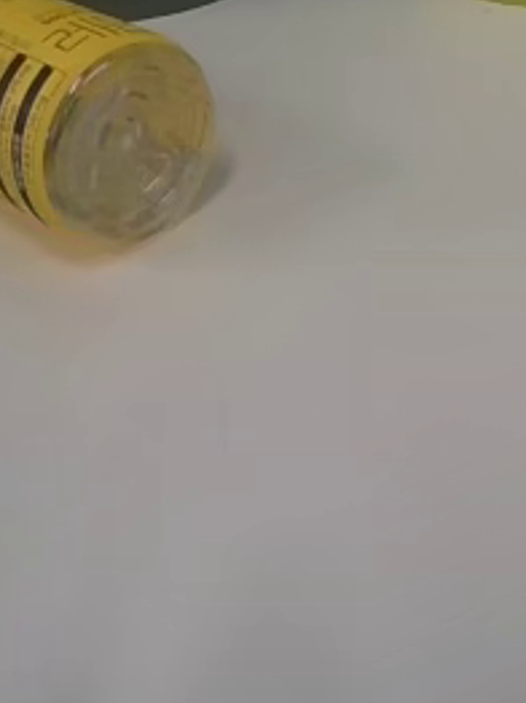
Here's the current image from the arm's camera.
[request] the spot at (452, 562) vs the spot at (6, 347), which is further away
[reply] the spot at (6, 347)
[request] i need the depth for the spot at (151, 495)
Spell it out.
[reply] twenty-five centimetres
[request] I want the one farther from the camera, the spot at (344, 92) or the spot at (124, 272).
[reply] the spot at (344, 92)
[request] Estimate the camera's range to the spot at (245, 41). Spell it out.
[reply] forty-one centimetres
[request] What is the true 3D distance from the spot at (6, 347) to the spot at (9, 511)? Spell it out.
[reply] six centimetres
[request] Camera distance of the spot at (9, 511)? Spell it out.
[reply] twenty-five centimetres
